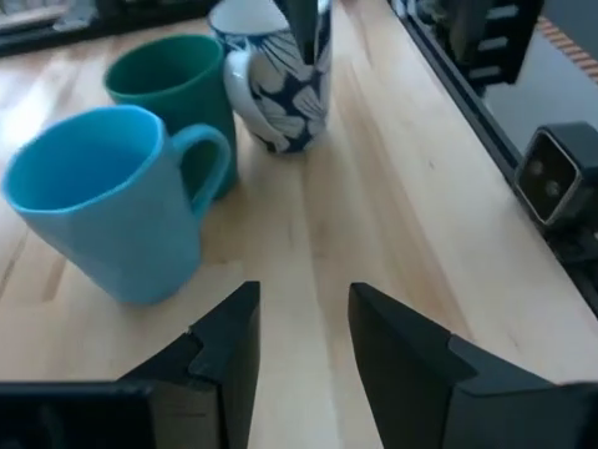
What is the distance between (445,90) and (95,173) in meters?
0.303

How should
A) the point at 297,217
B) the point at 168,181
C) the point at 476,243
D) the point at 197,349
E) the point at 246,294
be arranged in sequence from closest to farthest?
the point at 197,349, the point at 246,294, the point at 168,181, the point at 476,243, the point at 297,217

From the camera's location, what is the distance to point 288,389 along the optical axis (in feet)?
0.694

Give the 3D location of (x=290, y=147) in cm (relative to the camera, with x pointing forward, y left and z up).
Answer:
(32.4, 0.7, 6.1)

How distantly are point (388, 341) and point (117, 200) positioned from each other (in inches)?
5.88

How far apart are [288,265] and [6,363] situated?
18.6cm

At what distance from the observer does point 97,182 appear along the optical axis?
25.0 cm

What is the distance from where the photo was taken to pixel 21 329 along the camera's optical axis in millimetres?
249

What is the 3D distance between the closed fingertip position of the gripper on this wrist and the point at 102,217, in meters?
0.122

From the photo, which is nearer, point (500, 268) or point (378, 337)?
point (378, 337)

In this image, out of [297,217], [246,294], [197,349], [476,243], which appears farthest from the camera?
[297,217]

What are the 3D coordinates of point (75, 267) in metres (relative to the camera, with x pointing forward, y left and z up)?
(0.279, 0.162, -0.031)

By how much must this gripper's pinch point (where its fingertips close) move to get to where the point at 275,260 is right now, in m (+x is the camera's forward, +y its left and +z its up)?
(0.158, 0.018, -0.004)

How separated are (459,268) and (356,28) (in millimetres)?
339

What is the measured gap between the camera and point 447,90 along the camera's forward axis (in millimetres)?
375

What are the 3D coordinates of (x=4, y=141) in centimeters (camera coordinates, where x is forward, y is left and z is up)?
(40.0, 31.1, 8.8)

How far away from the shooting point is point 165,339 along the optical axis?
0.773 ft

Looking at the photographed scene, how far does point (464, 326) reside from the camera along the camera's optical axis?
227mm

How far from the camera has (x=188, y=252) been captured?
0.822ft

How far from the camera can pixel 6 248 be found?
29.7cm

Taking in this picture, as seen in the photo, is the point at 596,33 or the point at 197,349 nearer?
the point at 197,349

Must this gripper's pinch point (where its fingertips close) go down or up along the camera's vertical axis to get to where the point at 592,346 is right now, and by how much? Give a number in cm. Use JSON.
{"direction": "down", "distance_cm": 4.2}

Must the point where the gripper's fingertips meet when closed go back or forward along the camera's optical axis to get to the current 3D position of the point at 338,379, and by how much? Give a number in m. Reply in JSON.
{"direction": "forward", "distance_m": 0.103}

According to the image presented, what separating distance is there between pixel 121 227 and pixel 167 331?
0.256 ft

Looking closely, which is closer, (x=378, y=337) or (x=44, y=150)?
(x=378, y=337)

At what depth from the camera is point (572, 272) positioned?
242mm

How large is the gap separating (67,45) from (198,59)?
0.399 m
